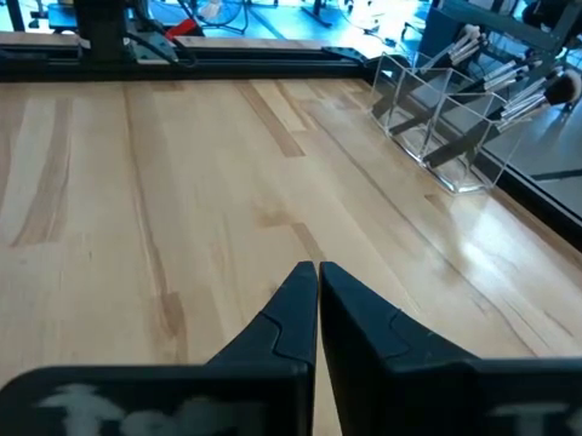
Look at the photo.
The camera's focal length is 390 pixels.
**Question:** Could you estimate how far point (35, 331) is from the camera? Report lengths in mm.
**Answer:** 216 mm

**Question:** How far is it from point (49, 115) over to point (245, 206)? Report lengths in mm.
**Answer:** 237 mm

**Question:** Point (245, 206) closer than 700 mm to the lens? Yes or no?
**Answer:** Yes

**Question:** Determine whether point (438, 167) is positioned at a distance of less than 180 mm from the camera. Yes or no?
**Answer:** No

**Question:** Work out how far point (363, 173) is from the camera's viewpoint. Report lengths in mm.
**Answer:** 392 mm

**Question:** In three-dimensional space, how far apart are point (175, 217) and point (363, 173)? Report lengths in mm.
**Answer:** 188 mm

